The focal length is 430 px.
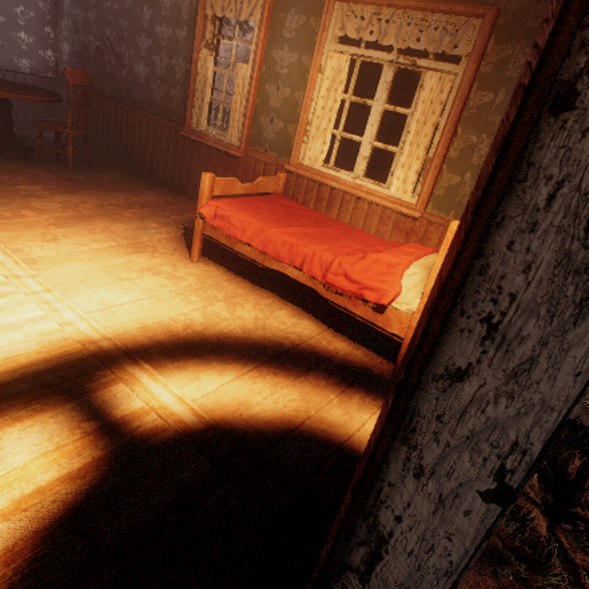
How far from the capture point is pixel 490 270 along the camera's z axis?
80 centimetres

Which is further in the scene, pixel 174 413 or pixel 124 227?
pixel 124 227

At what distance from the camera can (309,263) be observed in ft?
10.2

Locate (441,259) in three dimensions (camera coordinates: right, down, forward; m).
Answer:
(0.86, -0.20, 2.54)

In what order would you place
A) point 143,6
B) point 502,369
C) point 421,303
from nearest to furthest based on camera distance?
point 502,369 < point 421,303 < point 143,6

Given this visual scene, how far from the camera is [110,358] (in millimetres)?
2378

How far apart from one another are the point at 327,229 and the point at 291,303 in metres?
0.70

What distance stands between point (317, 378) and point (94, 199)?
353 centimetres

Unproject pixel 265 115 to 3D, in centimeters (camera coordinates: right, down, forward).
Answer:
(-34, -200, 480)

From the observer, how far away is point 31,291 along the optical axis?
276 centimetres

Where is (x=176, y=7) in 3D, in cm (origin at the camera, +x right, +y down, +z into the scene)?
(-144, -349, 520)

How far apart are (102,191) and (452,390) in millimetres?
5158

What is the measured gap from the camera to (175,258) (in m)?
3.87

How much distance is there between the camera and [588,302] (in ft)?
2.37

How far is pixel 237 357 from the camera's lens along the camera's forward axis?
273 centimetres

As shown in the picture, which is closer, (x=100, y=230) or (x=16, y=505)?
(x=16, y=505)

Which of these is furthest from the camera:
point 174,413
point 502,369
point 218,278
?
point 218,278

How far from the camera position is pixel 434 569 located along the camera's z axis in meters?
1.02

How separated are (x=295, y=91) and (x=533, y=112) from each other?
4.24 meters

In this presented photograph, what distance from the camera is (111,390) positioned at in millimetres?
2155

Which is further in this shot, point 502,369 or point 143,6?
point 143,6

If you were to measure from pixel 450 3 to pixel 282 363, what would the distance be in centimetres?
311

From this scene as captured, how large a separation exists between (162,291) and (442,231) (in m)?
2.50
